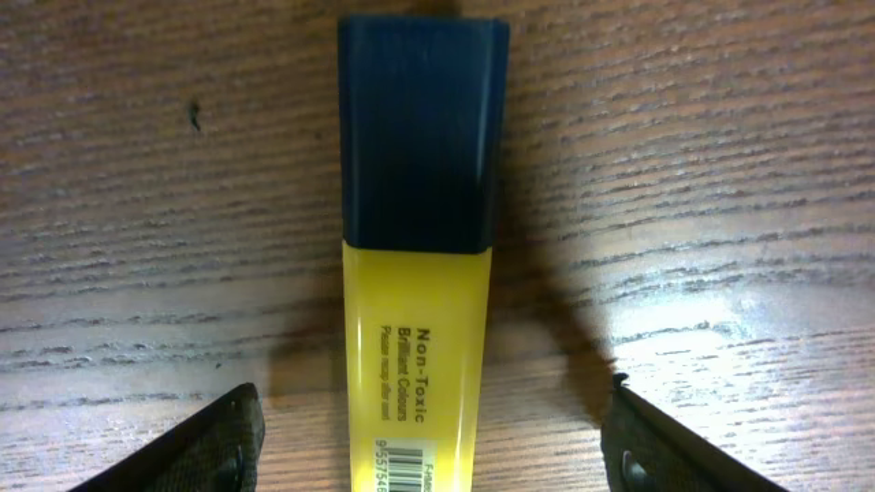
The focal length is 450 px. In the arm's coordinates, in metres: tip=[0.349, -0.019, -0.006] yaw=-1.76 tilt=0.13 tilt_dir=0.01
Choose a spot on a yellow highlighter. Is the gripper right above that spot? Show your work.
Yellow highlighter: at (424, 66)
Going straight down, the gripper lands at: (432, 407)
Error right in the picture ≈ -0.001 m
Error up in the picture ≈ 0.067 m
Picture right, in the arm's axes = (cos(yaw), sin(yaw)) = (cos(-1.76), sin(-1.76)) = (-0.188, -0.982)
Picture up, in the arm's axes = (-sin(yaw), cos(yaw)) = (0.982, -0.188)
Move = error right × picture right + error up × picture up = -0.001 × (-0.188, -0.982) + 0.067 × (0.982, -0.188) = (0.066, -0.012) m
Target = tip + move = (0.349, -0.019) + (0.066, -0.012) = (0.415, -0.031) m
Length of the move = √(0.066² + (-0.012)²) = 0.067 m
Lined up (within 0.02 m)? 0.067 ≥ 0.02, so no
